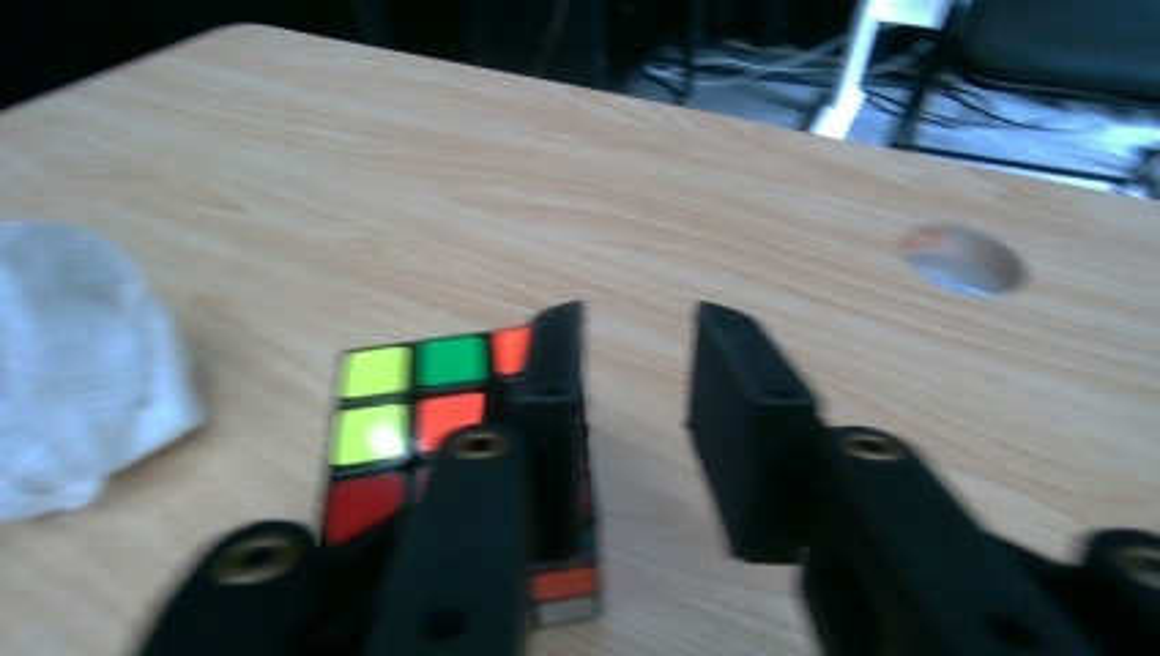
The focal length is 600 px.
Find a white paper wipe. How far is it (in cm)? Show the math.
Position in the image: (99, 397)
Edge pixels: (102, 239), (102, 487)
Size in pixels = 487 - 239 = 248 px
Physical size ≈ 7.3 cm
Depth = focal length × physical size / size in pixels = 600 × 7.3 / 248 = 17.7 cm
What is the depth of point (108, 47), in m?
0.569
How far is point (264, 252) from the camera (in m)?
0.270
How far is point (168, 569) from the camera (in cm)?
16.7
